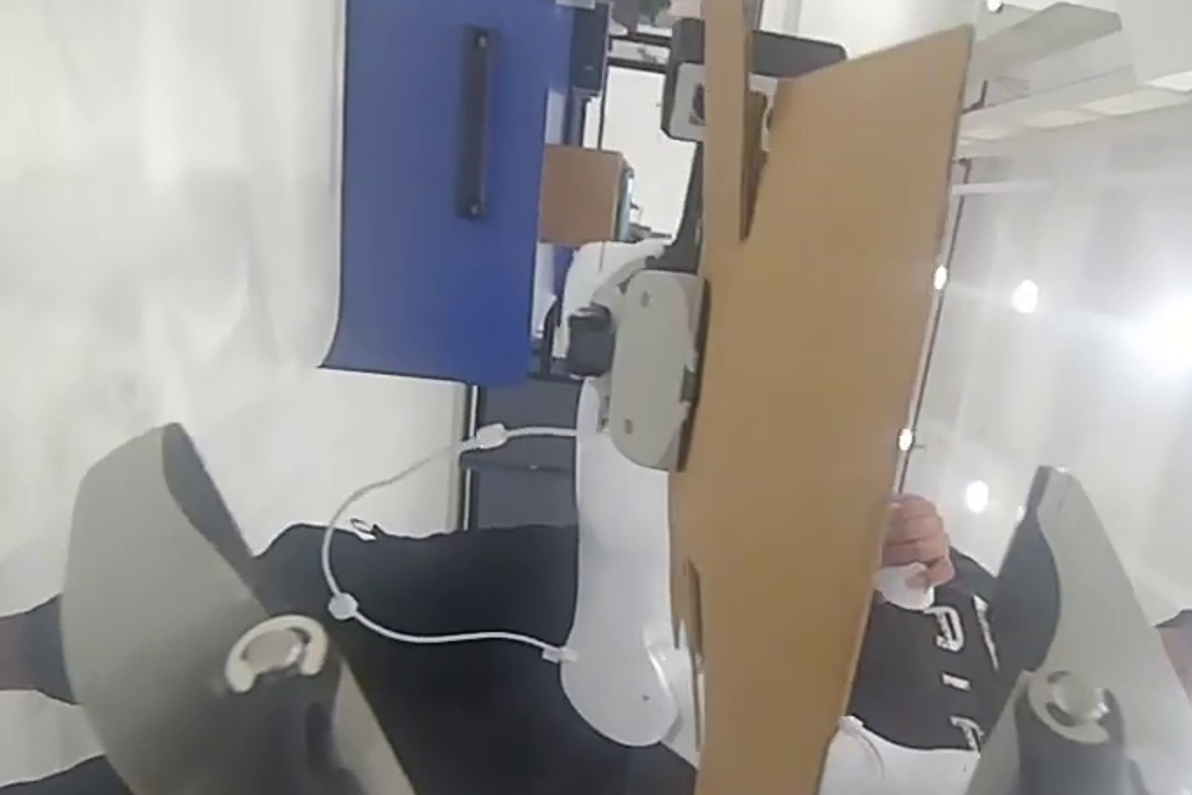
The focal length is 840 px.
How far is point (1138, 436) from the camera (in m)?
6.375
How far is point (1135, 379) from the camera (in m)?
6.421
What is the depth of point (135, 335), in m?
0.374
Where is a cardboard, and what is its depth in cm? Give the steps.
Pixel: (585, 184)
Edges: (573, 245), (588, 148)
Size in the image = √((588 − 573)² + (245 − 148)²) = 98 px
Actual size ≈ 8.5 cm
Depth = focal length × actual size / size in the image = 840 × 8.5 / 98 = 72.9 cm
